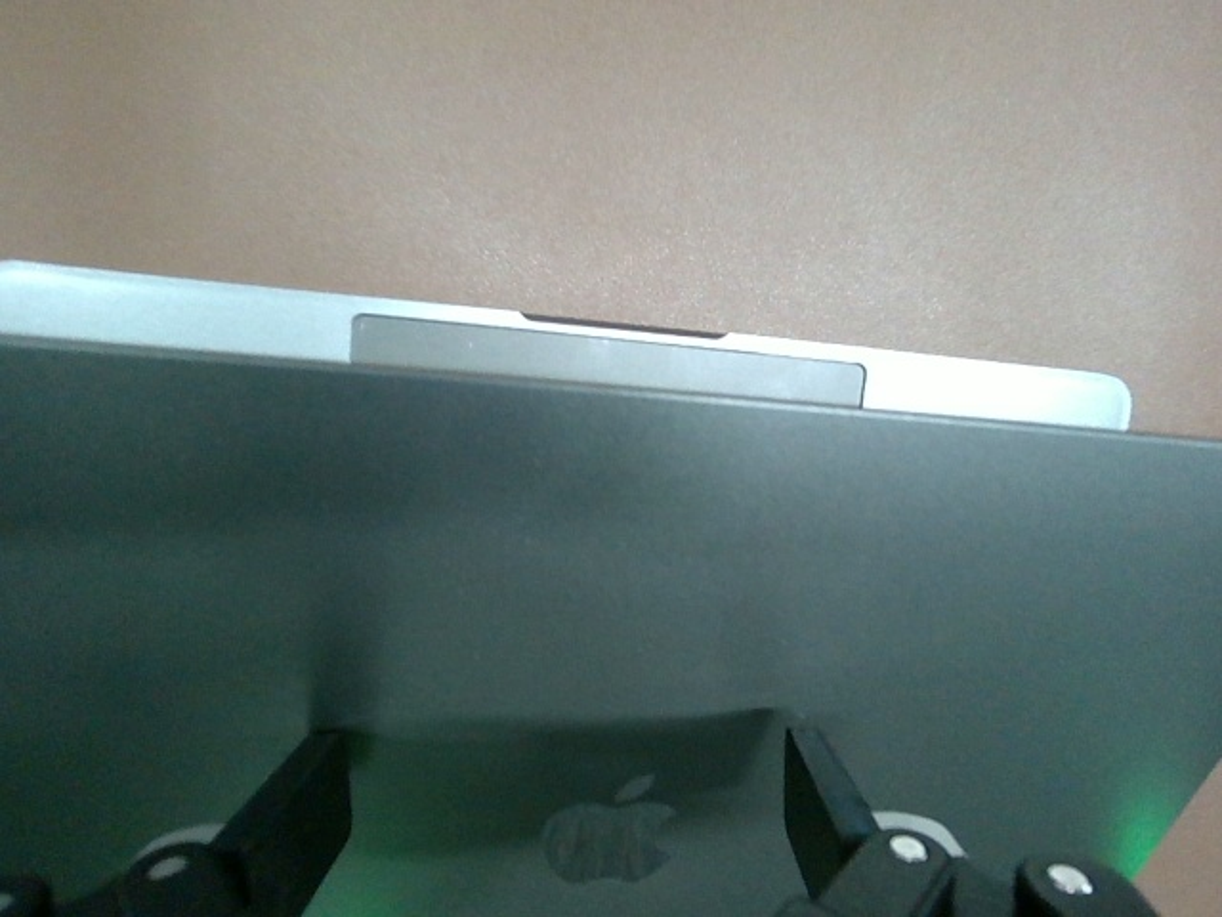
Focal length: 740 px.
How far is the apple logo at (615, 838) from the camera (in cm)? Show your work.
Real span ≈ 3.1 cm
Edges: (551, 866), (675, 813)
Span in pixels = sqrt((675 - 551)^2 + (866 - 813)^2) = 135 px
Depth = focal length * real span / span in pixels = 740 * 3.1 / 135 = 17.0 cm
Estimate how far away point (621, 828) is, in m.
0.164
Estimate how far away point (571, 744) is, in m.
0.154
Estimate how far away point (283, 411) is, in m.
0.122
